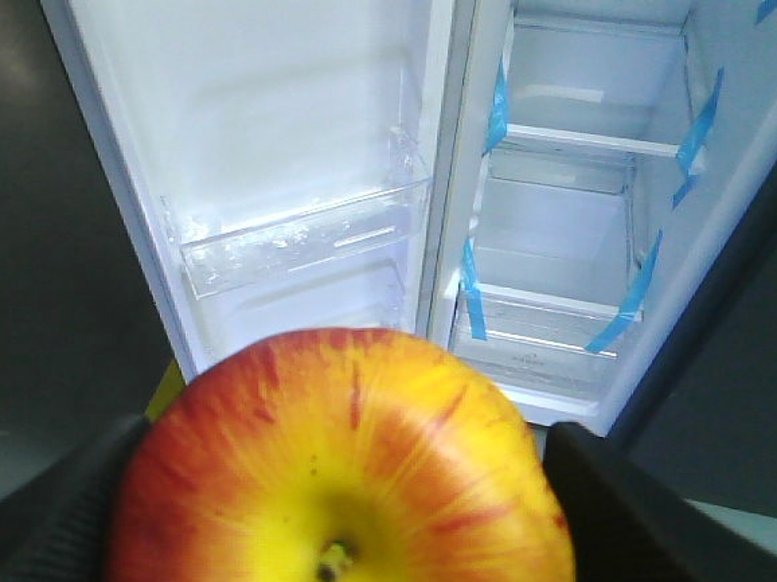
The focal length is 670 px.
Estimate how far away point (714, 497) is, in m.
1.214
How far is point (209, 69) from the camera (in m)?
0.592
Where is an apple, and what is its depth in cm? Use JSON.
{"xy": [340, 489], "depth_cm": 9.3}
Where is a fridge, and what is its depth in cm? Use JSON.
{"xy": [510, 182], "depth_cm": 132.8}
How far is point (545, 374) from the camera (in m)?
1.241
